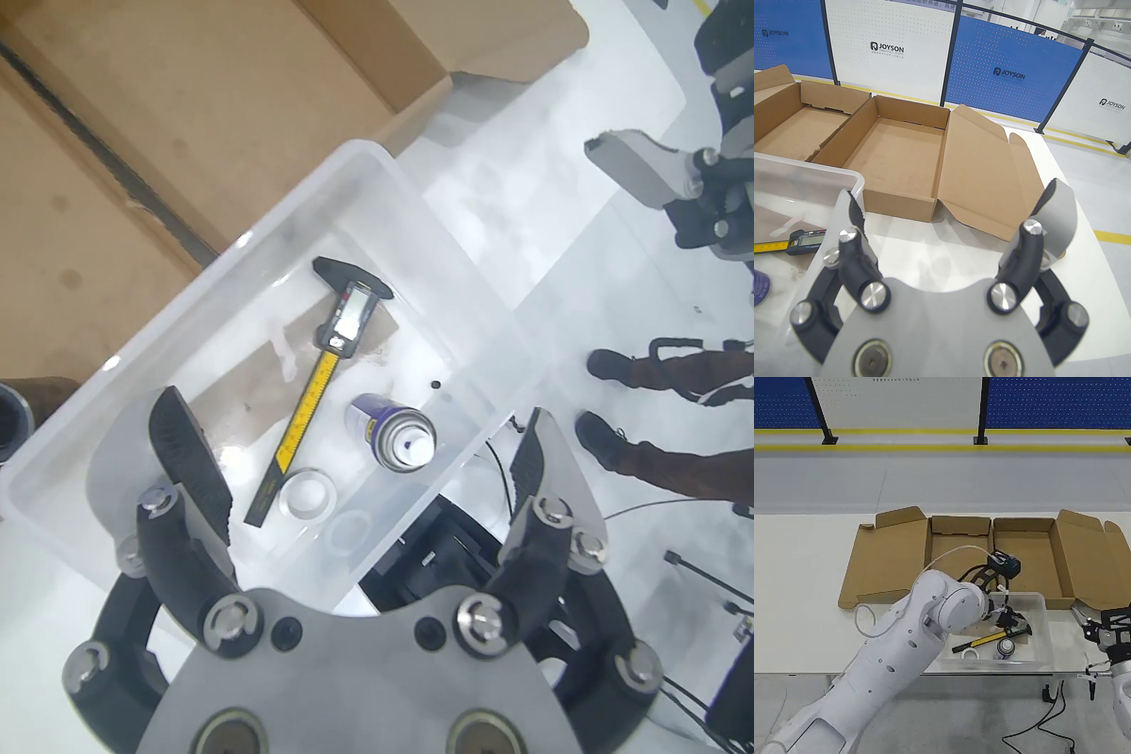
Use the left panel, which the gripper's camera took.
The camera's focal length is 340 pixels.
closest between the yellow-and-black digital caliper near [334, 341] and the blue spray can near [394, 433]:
the blue spray can
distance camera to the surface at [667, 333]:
1.348 m
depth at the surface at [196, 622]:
0.061 m
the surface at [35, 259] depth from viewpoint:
0.230 m
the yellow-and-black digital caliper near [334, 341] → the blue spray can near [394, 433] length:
0.107 m
